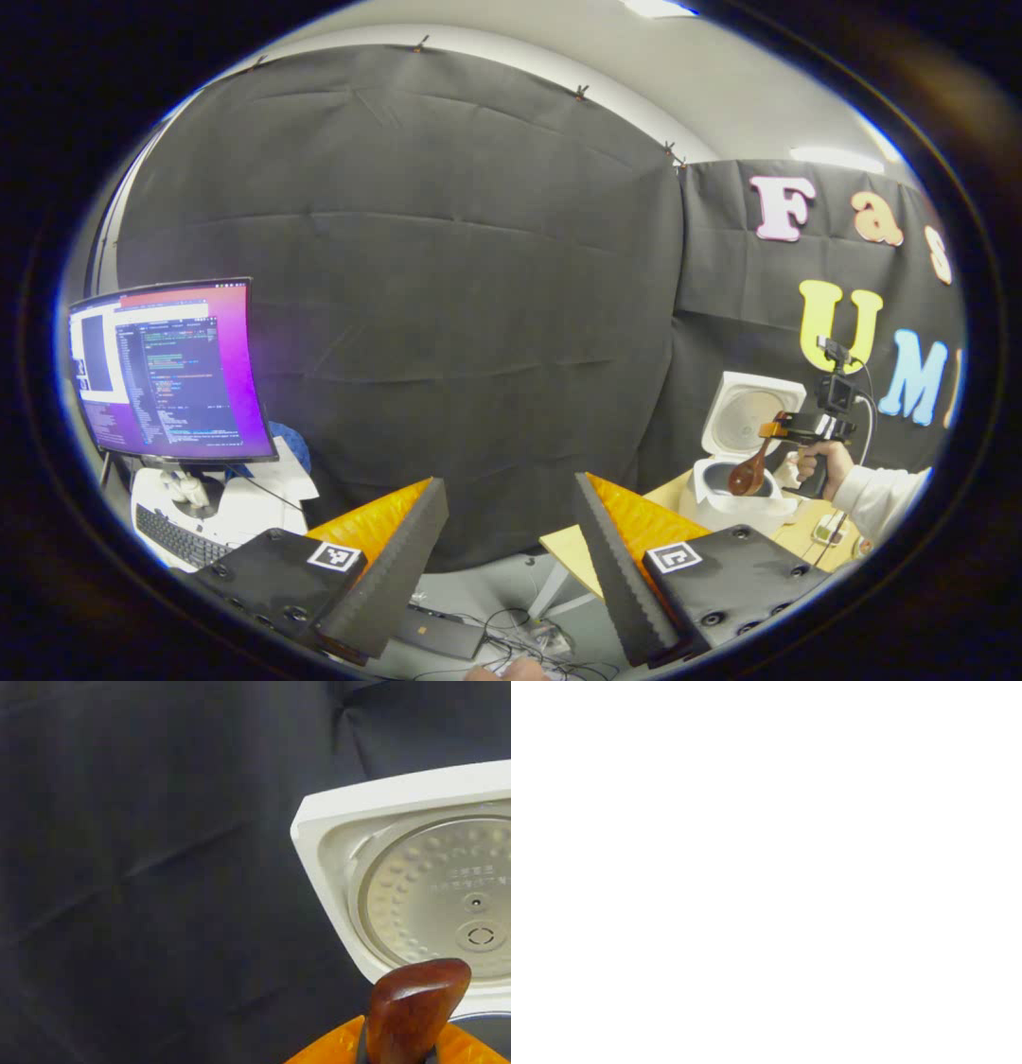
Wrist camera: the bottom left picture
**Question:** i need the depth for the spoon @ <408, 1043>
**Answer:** 91mm

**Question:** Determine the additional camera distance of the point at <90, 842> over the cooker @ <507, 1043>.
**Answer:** 504mm

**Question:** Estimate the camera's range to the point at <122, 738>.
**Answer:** 712mm

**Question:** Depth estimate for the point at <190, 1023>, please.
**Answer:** 930mm

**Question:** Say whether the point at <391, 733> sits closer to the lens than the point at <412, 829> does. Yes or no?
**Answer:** no

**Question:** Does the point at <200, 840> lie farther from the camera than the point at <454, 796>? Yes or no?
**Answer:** yes

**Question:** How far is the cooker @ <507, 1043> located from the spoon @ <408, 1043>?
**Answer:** 278mm

